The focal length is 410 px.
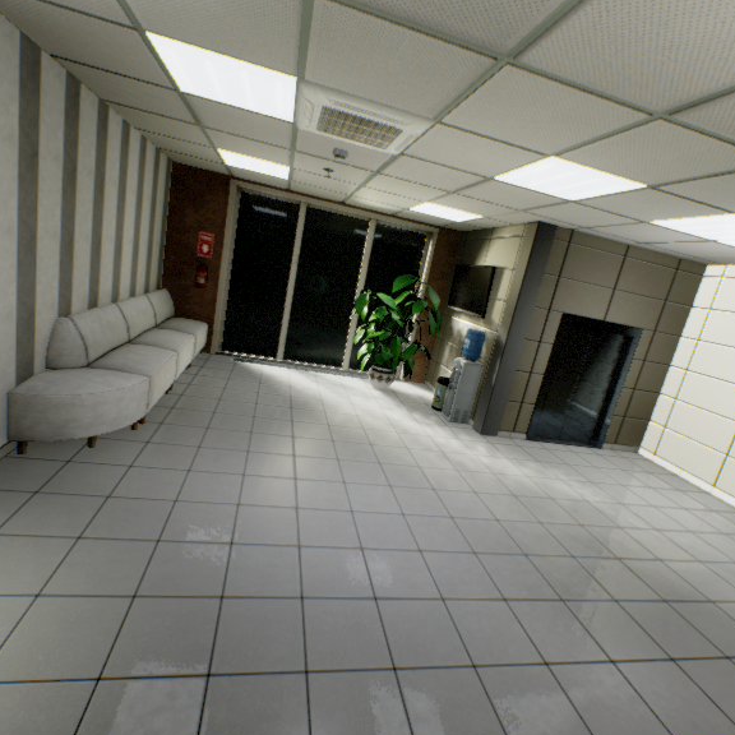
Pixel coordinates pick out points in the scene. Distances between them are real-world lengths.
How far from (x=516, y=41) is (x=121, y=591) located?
11.9 ft

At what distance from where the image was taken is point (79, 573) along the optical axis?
252cm

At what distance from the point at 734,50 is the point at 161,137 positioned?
584 centimetres

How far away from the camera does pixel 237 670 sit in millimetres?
2144

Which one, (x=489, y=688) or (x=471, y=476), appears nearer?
(x=489, y=688)

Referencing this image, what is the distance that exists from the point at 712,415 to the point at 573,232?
346 cm

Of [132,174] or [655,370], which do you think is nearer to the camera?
[132,174]

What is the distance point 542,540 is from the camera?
3.92 meters

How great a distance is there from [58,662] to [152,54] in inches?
148

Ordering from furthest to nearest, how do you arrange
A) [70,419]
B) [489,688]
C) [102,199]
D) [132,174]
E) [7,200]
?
[132,174] > [102,199] > [70,419] > [7,200] > [489,688]

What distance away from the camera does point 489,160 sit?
363cm

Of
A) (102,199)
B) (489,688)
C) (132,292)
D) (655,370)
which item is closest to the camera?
(489,688)

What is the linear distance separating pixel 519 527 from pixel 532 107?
11.7 ft

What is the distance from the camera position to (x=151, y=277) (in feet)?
22.3

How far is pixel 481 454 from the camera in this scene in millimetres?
5697

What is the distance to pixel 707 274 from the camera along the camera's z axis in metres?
6.51

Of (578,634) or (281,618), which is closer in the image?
(281,618)

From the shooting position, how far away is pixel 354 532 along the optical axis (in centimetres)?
345

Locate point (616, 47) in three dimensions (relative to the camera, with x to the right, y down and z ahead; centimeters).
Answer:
(111, -142, 180)

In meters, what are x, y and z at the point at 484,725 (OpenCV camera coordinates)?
(0.60, 1.85, 2.13)

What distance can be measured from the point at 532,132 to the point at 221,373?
18.8ft

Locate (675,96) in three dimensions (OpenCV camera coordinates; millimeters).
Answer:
(1576, -1388, 2082)

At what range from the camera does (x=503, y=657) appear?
8.37 ft
